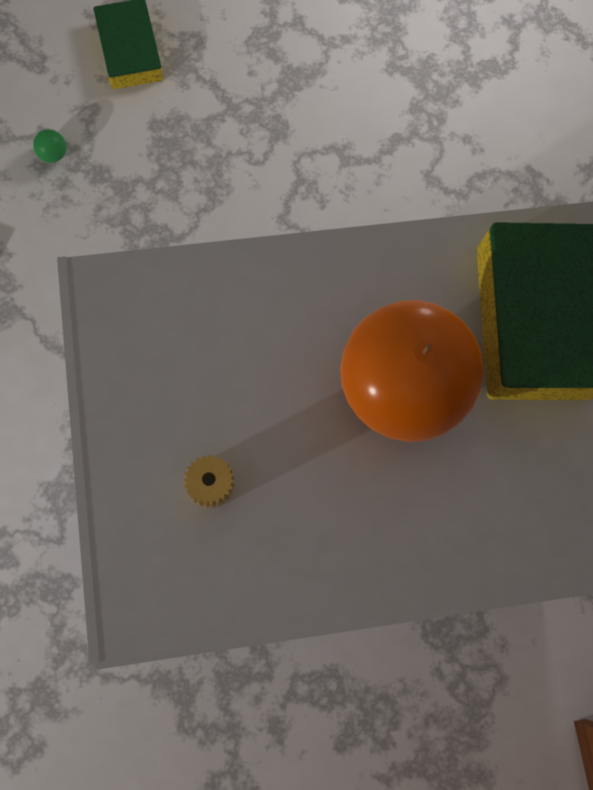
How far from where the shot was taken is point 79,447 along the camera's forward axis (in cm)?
49.3

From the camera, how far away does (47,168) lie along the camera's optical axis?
1027mm

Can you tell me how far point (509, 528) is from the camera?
0.50 m

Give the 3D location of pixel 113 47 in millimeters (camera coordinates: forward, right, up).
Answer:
(1040, -232, 442)

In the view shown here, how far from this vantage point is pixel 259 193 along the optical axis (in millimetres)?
1037

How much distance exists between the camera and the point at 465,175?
3.481 feet

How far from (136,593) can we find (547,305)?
0.30m

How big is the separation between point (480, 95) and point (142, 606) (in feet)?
2.87

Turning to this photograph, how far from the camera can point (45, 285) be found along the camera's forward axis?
990 mm

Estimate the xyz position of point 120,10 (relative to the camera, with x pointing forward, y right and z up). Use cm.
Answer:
(105.4, -22.6, 49.6)

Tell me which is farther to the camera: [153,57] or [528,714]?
[153,57]

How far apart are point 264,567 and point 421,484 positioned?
0.356 ft

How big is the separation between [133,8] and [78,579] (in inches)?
28.39

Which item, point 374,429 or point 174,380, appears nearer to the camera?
point 374,429

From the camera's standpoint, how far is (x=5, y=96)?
1049 millimetres

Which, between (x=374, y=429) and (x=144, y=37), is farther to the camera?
(x=144, y=37)

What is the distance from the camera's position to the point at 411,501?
0.50 m
